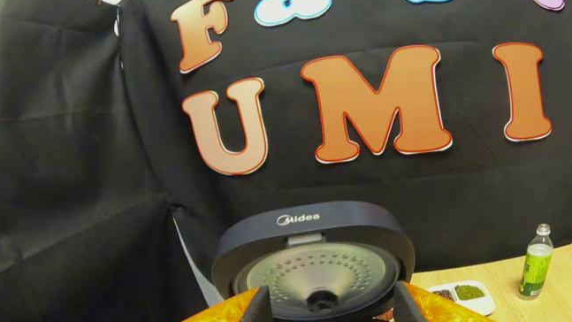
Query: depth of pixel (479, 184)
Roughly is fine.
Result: 0.61 meters.
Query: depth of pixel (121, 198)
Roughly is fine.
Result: 0.88 meters.
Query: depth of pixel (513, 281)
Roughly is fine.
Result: 0.47 meters.
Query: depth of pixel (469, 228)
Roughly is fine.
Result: 0.64 meters.
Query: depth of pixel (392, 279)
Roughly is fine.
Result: 0.31 meters.
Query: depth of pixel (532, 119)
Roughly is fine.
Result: 0.52 meters.
